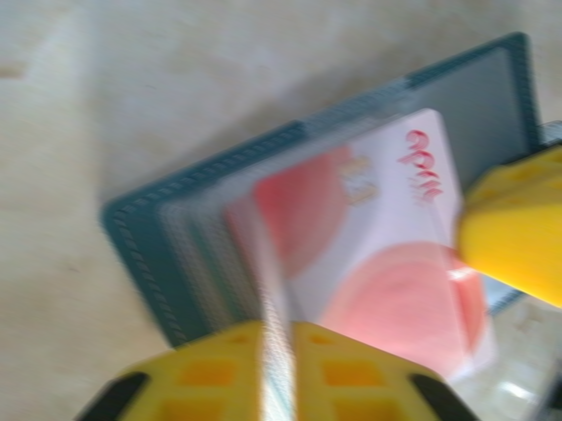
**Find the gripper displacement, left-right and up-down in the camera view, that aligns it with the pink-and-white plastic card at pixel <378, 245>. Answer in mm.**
right 28mm / up 22mm

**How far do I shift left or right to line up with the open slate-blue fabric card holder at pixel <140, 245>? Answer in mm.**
left 32mm

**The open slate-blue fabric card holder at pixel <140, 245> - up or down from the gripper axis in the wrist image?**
up

